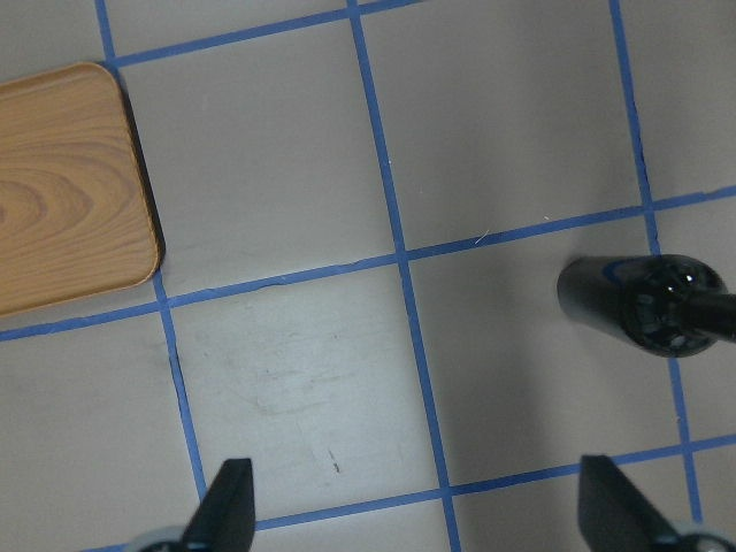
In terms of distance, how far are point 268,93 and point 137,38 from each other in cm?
13.8

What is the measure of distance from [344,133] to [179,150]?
0.161 metres

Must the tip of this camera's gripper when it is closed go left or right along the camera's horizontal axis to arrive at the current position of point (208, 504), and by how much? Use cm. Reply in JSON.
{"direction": "left", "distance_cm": 4.9}

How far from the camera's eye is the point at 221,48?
1.688 ft

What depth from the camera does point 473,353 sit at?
1.720 feet

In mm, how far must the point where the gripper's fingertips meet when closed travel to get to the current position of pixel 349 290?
368

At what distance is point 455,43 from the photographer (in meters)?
0.508

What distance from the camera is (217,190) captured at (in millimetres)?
522

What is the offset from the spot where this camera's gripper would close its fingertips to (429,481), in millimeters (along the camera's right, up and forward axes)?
(46, -145, 372)

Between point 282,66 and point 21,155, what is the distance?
272 mm

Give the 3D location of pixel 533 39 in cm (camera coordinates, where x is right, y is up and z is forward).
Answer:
(15.4, 22.7, 50.6)

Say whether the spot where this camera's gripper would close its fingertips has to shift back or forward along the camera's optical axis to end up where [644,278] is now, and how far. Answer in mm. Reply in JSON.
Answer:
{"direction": "forward", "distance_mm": 206}

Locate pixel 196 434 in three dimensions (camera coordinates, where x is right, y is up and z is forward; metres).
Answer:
(-0.176, -0.157, 0.536)

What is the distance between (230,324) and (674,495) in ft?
1.545

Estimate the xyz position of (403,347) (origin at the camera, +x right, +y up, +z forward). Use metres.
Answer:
(0.032, -0.069, 0.526)

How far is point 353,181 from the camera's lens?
0.518 metres

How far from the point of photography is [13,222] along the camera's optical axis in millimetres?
526

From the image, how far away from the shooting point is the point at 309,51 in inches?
20.17

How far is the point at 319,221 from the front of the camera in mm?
521

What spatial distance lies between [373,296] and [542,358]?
17.6 cm

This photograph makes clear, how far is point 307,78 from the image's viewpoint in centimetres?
51.4

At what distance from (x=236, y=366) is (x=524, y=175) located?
0.339 m
